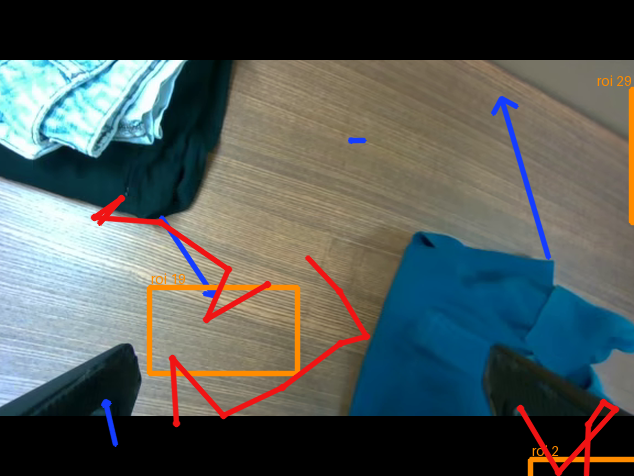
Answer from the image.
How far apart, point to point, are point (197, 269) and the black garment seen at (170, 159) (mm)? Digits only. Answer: 100
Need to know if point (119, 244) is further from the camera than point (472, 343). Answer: nope
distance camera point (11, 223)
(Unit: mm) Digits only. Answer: 289
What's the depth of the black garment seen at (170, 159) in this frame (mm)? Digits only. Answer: 301
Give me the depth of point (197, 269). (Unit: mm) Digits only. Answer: 326
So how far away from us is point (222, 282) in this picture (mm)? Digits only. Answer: 331
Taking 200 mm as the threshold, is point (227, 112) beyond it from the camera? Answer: yep
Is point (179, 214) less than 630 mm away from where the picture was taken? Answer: yep
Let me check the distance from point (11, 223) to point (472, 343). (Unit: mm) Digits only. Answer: 449
